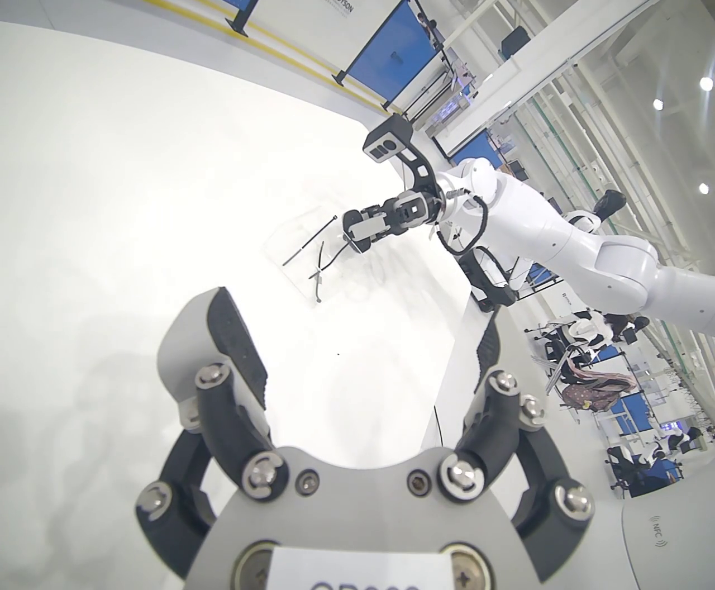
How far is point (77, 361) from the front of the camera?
140 millimetres

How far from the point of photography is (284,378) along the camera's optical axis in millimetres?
232

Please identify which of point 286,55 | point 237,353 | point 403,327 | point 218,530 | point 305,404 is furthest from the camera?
point 286,55

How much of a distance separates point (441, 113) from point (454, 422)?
4.475 meters

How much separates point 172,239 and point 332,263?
19.0 cm

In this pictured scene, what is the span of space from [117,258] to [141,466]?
0.138 m

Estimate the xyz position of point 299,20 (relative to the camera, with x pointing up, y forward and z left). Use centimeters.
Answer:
(224.4, 204.7, 53.0)

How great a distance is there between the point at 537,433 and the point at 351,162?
60.0 centimetres

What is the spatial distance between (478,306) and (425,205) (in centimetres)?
254.0

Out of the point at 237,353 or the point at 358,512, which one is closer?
the point at 358,512

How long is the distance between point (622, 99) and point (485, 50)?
228.9cm

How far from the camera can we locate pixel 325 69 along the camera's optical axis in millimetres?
2669

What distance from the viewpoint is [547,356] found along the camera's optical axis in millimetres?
3258

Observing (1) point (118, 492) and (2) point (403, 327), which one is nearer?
(1) point (118, 492)

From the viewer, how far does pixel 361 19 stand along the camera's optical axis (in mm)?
2299

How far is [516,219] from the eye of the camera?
1.287 ft

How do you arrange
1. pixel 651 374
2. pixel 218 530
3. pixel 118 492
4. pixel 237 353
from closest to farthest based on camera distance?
1. pixel 218 530
2. pixel 237 353
3. pixel 118 492
4. pixel 651 374

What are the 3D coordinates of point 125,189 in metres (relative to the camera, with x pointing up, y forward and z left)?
(0.086, 0.208, 0.195)

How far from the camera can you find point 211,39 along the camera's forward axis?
5.178 feet

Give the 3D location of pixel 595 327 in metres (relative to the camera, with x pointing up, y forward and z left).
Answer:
(-0.389, 3.040, -2.746)

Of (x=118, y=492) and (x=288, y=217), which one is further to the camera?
(x=288, y=217)

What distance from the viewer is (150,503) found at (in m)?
0.062

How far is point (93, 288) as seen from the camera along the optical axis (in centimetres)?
16.2
